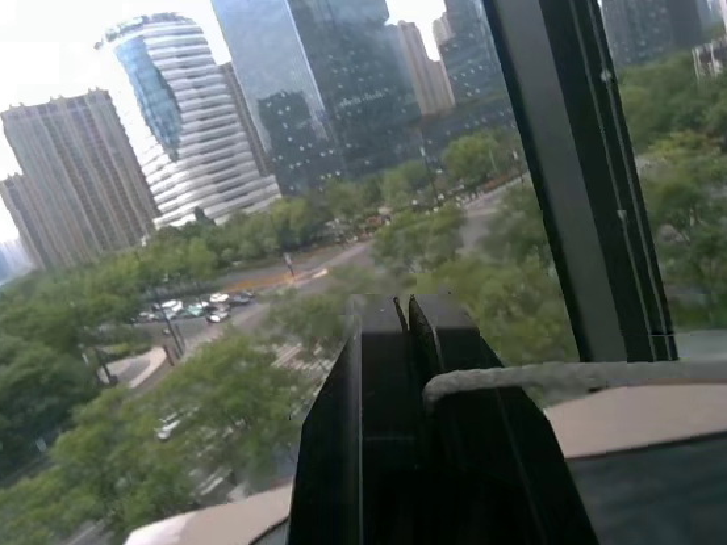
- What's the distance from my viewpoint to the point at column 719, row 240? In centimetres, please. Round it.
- 100 cm
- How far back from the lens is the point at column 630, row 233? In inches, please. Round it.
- 29 in
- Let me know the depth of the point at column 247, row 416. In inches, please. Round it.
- 39 in
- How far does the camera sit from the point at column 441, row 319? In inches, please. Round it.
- 3 in
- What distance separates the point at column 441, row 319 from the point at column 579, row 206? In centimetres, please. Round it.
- 78 cm
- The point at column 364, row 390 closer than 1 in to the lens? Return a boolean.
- False
